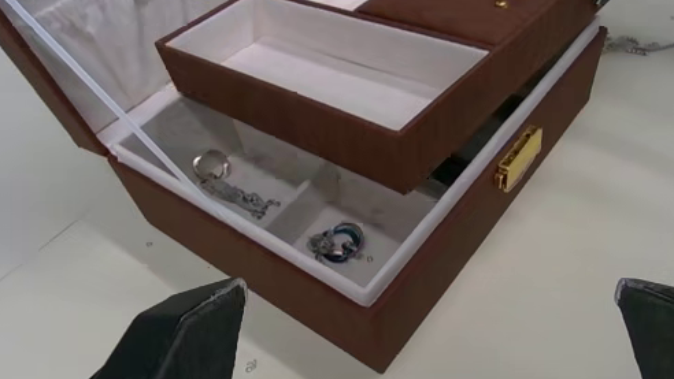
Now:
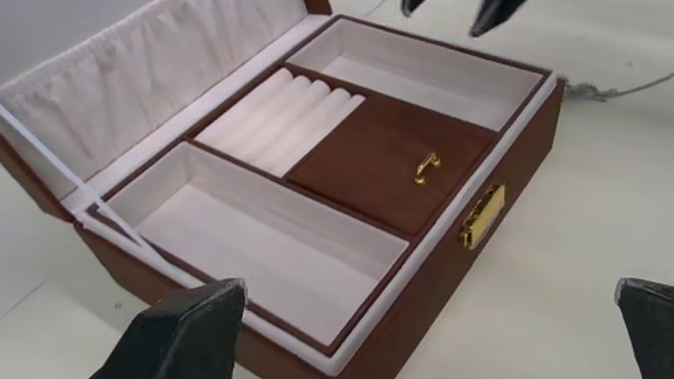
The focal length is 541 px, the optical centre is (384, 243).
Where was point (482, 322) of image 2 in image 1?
[513, 268]
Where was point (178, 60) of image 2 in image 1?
out of view
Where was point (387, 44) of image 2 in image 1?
out of view
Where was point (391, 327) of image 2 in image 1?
[423, 263]
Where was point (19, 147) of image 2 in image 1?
[56, 76]
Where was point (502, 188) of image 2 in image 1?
[539, 131]
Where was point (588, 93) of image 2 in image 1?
[628, 47]
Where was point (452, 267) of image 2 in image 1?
[485, 210]
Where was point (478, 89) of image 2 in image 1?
hidden
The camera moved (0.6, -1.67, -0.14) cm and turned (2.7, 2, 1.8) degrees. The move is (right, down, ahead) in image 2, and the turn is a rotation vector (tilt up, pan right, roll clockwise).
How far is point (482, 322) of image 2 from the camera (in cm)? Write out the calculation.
In image 1: (513, 268)
Lens distortion: small
With the camera's turn undone = (513, 268) rotated by (-2.7, -2, -1.8) degrees = (495, 290)
Shift in y = 290 − 322 = -32 px
Pixels from centre = 290 − 243 = 47 px
Depth = (focal length × move down − pixels from centre × move ahead) ÷ shift = (541 × (-1.67) − 47 × (-0.14)) ÷ (-32) = (-903.47 − (-6.58)) ÷ (-32) = -896.89 ÷ (-32) = 28.0 cm
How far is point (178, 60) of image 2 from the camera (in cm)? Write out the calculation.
In image 1: out of view, so can't triangulate
Depth by eye ≈ 31.0 cm
